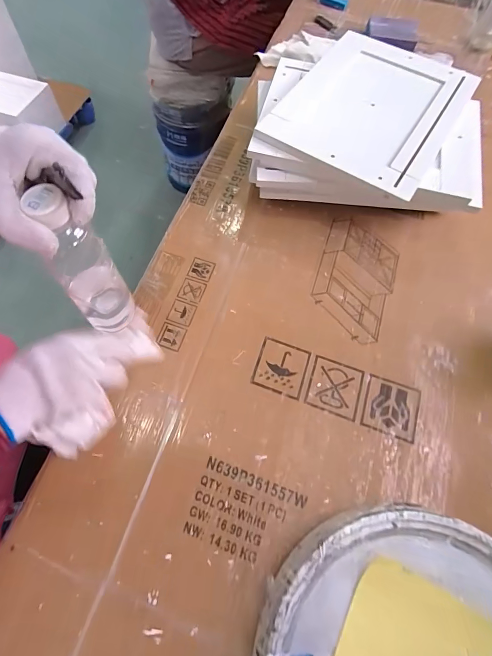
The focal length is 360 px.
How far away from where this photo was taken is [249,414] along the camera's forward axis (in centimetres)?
43.5

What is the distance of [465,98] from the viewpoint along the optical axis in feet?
1.610

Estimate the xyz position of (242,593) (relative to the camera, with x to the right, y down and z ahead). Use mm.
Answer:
(-6, 255, 376)

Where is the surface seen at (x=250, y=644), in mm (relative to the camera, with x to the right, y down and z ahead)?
(2, 290, 363)

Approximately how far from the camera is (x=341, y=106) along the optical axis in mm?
466

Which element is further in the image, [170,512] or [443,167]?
[443,167]

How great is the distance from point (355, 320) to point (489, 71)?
594 millimetres

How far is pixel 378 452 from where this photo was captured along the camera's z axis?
430 millimetres

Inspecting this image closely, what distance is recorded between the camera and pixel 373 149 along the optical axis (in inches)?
17.31

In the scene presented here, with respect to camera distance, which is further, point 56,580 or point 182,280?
point 182,280

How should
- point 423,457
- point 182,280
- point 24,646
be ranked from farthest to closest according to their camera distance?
point 182,280 → point 423,457 → point 24,646

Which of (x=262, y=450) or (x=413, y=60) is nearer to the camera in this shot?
(x=262, y=450)

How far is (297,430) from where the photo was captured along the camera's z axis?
17.01 inches

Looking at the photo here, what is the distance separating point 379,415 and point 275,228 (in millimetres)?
288

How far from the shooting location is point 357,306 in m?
0.492

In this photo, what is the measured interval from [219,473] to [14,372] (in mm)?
239

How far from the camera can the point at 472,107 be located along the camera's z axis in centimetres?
49.3

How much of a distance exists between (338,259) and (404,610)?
1.269 feet

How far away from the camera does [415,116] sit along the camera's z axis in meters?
0.464

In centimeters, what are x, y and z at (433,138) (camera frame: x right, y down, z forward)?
(23.8, -24.4, 45.3)

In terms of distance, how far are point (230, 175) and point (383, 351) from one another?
354 millimetres

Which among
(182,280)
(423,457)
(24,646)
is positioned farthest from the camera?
(182,280)

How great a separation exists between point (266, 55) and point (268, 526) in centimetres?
76.8
